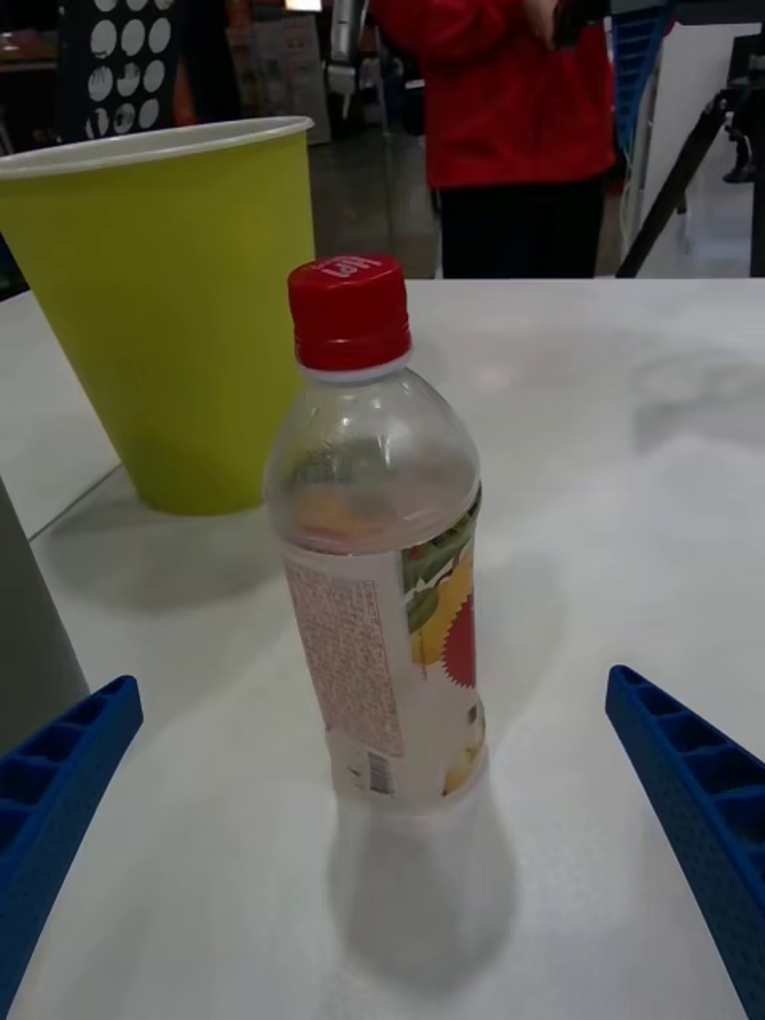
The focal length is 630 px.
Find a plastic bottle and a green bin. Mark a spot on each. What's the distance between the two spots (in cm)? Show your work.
Plastic bottle: pixel (383, 550), depth ≈ 17.4 cm
Green bin: pixel (176, 311), depth ≈ 35.5 cm
Gap in the image plane ≈ 17.1 cm
Depth gap = 35.5 - 17.4 = 18.1 cm
Straight-line distance = √(gap in the image plane² + depth gap²) = √(17.1² + 18.1²) = 24.9 cm
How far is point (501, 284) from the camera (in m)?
0.821
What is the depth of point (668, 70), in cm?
209.9
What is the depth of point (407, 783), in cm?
23.9
